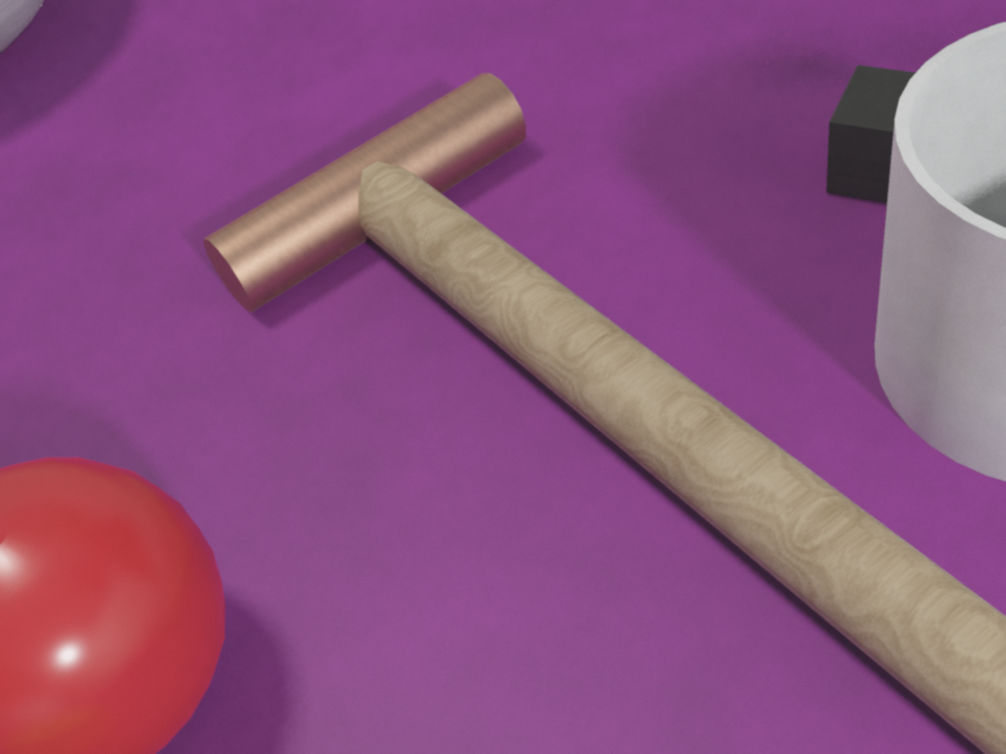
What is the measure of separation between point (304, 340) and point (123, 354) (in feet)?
0.196

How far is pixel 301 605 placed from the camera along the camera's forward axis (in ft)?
1.015

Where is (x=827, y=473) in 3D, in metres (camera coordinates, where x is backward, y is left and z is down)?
(-0.309, -0.083, 0.025)

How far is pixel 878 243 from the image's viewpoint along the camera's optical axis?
360 millimetres

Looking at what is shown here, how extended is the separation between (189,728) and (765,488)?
0.149 m

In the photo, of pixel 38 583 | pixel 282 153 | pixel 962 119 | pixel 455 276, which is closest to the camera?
pixel 38 583

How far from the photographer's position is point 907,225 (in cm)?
27.6

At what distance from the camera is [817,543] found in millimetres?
269

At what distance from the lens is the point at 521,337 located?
0.331m

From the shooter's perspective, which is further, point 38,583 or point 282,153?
point 282,153

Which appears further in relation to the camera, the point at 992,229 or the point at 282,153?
the point at 282,153

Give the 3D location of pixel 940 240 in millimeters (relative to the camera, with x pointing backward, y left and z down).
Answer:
(-264, -95, -30)

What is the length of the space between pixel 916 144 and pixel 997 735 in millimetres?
142

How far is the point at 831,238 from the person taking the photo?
36.5 centimetres

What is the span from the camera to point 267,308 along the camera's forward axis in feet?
1.267

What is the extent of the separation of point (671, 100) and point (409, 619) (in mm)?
214

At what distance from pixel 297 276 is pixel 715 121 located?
150 millimetres

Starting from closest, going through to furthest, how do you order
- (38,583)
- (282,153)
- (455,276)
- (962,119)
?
1. (38,583)
2. (962,119)
3. (455,276)
4. (282,153)

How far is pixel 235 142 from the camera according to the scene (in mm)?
450

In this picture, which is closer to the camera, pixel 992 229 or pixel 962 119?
pixel 992 229

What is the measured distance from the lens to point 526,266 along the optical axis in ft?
1.128

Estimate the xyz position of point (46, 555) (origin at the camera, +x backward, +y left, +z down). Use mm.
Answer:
(-247, 93, 36)

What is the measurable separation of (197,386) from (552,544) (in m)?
0.127
